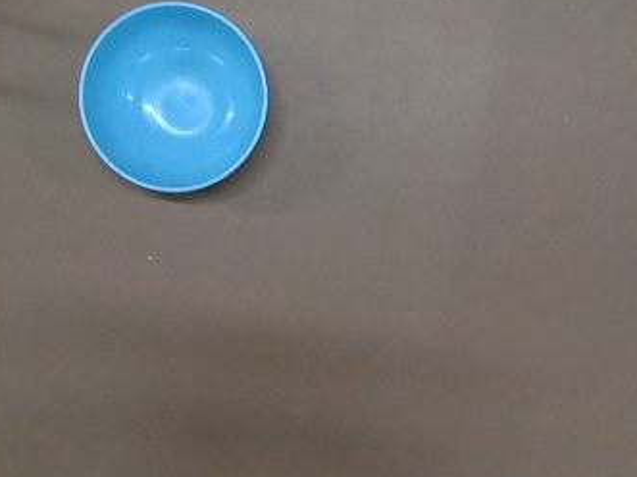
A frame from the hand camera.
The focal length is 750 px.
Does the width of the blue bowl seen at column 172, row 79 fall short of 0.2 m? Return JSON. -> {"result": true}
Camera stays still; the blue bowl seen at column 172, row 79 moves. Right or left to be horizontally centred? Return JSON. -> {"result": "right"}
